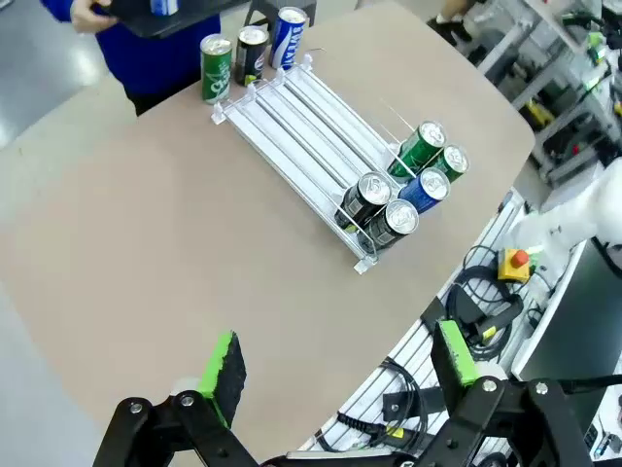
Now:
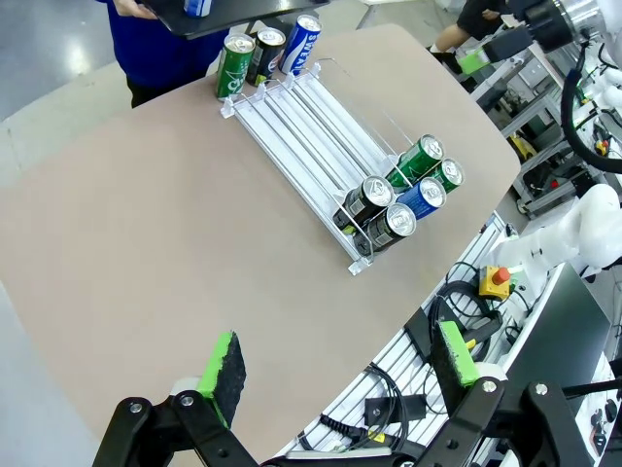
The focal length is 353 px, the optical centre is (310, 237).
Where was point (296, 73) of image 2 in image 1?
[287, 68]
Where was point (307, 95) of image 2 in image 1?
[300, 90]
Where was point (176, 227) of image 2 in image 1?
[175, 242]
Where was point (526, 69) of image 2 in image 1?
[537, 31]
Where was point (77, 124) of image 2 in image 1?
[85, 135]
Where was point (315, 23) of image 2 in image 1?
[298, 14]
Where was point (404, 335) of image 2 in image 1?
[421, 326]
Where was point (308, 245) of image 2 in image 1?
[310, 248]
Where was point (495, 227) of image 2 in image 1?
[513, 205]
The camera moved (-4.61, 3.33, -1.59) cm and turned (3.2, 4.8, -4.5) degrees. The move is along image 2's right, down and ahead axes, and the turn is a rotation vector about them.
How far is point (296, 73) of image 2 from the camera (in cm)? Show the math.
In image 1: (287, 68)
Lens distortion: too large to triangulate
Depth ≈ 69.1 cm
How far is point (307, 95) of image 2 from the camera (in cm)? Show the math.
In image 1: (300, 90)
Lens distortion: too large to triangulate
Depth ≈ 68.1 cm
